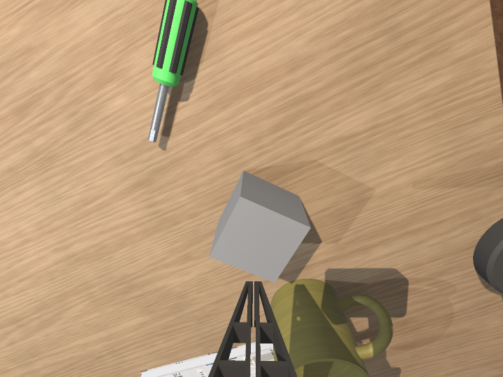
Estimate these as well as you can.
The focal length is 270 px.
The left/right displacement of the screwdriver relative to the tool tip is 5.7 cm to the left.
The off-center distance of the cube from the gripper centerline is 0.4 cm to the right.
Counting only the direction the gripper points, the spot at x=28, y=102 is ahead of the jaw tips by 10.9 cm.
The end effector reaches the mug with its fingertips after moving 6.0 cm to the right, 9.0 cm down and 5.1 cm forward.
